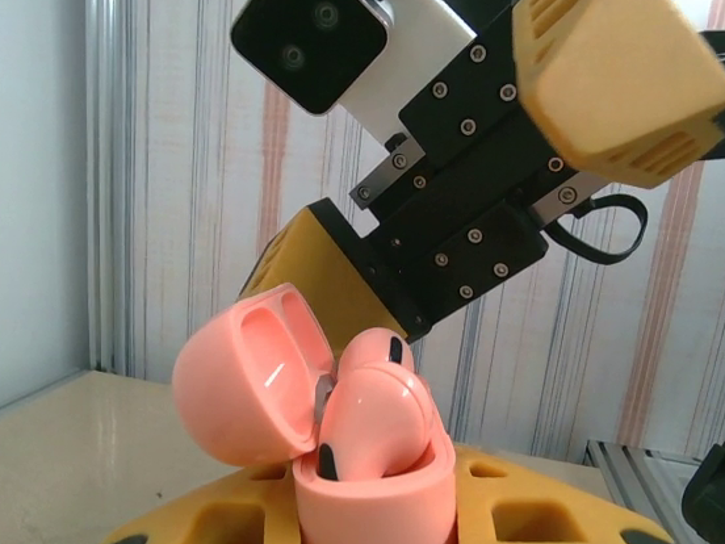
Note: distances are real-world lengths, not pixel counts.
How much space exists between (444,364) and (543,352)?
0.133 metres

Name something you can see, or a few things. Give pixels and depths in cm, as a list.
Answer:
- lid (248, 368): 6.2 cm
- coral-pink charging case (374, 498): 5.6 cm

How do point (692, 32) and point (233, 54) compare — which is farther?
point (233, 54)

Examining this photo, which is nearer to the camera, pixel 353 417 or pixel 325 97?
pixel 353 417

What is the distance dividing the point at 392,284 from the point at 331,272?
29 millimetres

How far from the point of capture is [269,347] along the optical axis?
0.249 ft

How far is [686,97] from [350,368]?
0.071 metres

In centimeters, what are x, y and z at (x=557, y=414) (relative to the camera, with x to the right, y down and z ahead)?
(26.5, 19.4, 68.3)

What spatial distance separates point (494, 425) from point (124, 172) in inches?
25.51

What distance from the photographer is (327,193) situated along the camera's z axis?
70.7cm

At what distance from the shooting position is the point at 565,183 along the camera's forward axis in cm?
16.6

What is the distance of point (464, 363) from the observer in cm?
70.0

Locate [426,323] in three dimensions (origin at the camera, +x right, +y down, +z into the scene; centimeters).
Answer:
(2.4, 2.0, 19.2)

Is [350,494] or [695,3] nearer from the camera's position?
[350,494]

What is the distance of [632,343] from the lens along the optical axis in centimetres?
64.9

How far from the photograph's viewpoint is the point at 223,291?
76.2 centimetres

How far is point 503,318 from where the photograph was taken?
0.679 meters

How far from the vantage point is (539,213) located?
17.2 centimetres
